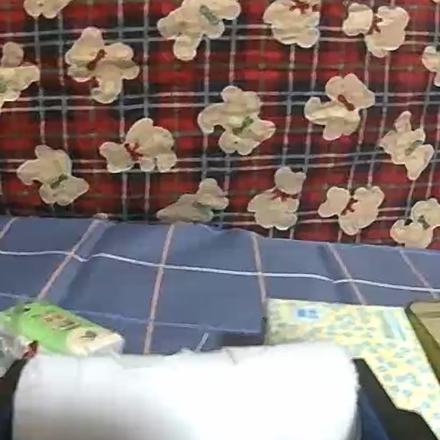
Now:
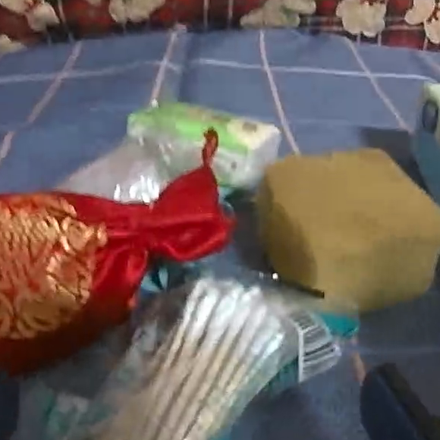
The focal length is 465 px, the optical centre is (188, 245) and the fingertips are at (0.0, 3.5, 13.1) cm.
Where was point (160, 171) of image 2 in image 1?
out of view
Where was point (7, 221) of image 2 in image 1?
out of view
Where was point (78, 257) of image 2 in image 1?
out of view
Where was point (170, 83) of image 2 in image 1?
[67, 275]
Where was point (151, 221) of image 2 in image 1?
out of view
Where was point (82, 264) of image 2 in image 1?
out of view
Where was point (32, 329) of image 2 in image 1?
out of view
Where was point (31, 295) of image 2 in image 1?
out of view
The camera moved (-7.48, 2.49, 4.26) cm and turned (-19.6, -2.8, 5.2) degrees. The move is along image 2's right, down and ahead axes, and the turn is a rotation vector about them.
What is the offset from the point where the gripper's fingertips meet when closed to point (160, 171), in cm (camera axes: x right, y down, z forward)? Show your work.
Match in image 1: out of view, so can't triangulate
Depth by eye ≈ 19.6 cm
Right of the camera = (x − centre x) × depth / focal length = (160 − 188) × 19.6 / 465 = -1.2 cm
Down from the camera = (y − centre y) × depth / focal length = (171 − 245) × 19.6 / 465 = -3.1 cm
From the fingertips = (right, down, depth) − fingertips = (-1.2, -3.1, 19.6) − (0.0, 3.5, 13.1) = (-1.2, -6.6, 6.5) cm
Would the fingertips close on that exact spot? no
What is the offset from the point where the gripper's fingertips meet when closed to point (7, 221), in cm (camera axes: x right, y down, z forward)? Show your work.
Match in image 1: out of view, so can't triangulate
Depth by eye ≈ 16.4 cm
Right of the camera ≈ -6.7 cm
Down from the camera ≈ -0.9 cm
From the fingertips = (right, down, depth) − fingertips = (-6.7, -0.9, 16.4) − (0.0, 3.5, 13.1) = (-6.7, -4.4, 3.3) cm
Would the fingertips close on that exact spot? no
